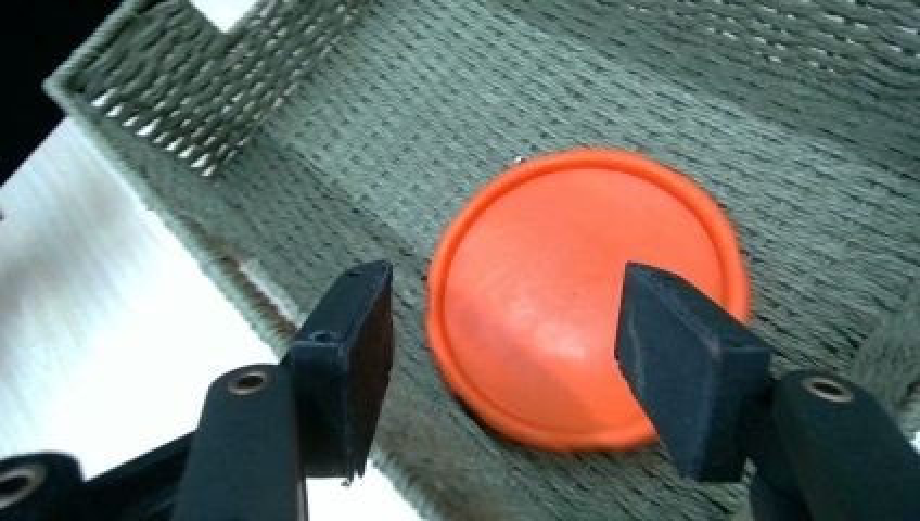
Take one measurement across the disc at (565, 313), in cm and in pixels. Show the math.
Actual span: about 14.7 cm
Opposite edges: (482, 417), (678, 174)
Span in the image = sqrt((678 - 482)^2 + (417 - 174)^2) = 312 px
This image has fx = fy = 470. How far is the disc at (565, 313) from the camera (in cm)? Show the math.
Depth = focal length * actual span / span in the image = 470 * 14.7 / 312 = 22.1 cm
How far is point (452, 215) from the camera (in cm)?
28.1
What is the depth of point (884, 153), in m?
0.220
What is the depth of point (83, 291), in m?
0.369
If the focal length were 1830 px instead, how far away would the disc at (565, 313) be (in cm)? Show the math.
Depth = focal length * actual span / span in the image = 1830 * 14.7 / 312 = 86.2 cm
